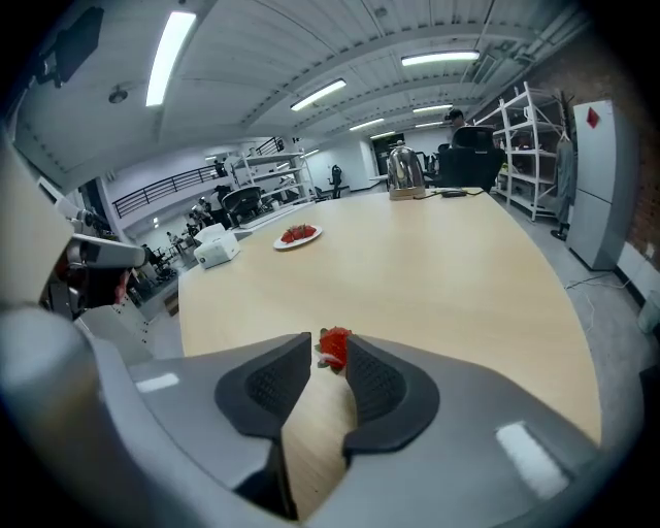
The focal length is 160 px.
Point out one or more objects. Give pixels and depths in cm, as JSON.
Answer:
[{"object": "strawberry", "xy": [331, 345], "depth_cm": 12.5}]

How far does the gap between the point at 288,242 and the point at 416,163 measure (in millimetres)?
559

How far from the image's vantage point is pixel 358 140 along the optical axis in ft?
16.32

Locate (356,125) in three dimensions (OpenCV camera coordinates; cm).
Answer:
(86.3, -447.5, 427.7)

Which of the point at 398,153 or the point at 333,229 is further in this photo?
the point at 398,153

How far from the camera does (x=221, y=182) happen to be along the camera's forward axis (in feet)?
19.40

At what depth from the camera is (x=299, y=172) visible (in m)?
4.13

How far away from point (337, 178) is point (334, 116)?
10.255ft

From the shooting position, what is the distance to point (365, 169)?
17.773ft

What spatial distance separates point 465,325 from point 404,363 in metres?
0.10

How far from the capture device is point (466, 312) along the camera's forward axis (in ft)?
0.40

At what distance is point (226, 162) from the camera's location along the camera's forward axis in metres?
5.06

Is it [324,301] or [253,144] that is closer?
[324,301]

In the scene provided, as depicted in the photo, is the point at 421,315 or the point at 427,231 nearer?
the point at 421,315

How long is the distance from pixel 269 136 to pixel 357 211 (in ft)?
14.77

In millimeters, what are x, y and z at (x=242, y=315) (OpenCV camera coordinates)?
(-135, 88, 213)

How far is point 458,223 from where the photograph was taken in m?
0.28

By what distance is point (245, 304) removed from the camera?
9.25 inches
